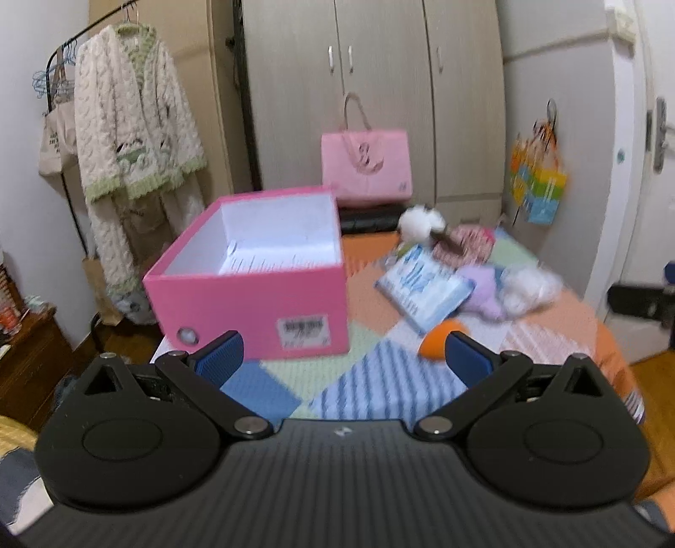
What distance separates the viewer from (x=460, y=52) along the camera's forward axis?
1006 mm

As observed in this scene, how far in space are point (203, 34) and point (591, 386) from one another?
1494mm

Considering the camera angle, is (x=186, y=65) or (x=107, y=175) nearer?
(x=107, y=175)

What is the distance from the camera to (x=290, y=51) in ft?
3.21

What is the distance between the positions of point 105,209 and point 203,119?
593 mm

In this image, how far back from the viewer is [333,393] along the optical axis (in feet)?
0.92

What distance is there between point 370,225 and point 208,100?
0.86m

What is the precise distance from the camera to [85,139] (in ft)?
2.13

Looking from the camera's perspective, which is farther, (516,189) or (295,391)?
(516,189)

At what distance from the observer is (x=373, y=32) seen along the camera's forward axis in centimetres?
96.4

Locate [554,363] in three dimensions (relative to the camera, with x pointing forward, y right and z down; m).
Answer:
(0.274, 0.234, 0.113)

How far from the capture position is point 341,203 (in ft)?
3.69

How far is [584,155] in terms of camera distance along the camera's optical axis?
70.1 centimetres

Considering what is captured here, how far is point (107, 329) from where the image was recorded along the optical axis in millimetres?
1303

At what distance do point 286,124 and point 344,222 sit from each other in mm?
441

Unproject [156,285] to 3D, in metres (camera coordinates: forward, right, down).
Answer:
(0.276, -0.185, 0.025)

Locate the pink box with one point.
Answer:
(253, 291)
